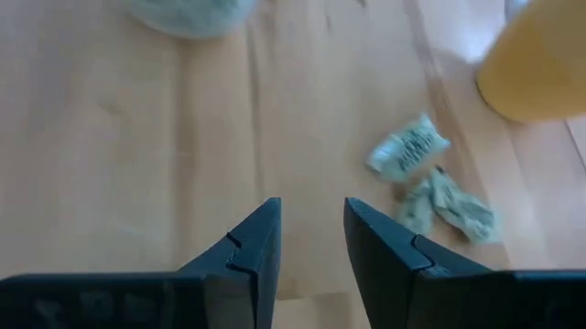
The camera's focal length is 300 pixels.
> Is the gap between the fingertips and the orange translucent cup at pixel 536,63 smaller than 20 centimetres?
A. No
B. Yes
B. Yes
> Quick one: depth of the sachets at pixel 449,206?
A. 24.7 centimetres
B. 17.0 centimetres
C. 11.7 centimetres
B. 17.0 centimetres
> The gripper needs to line up with the sachets at pixel 449,206; what side-to-side move does that take?
A. 8.0 centimetres right
B. 8.0 centimetres left
A. 8.0 centimetres right
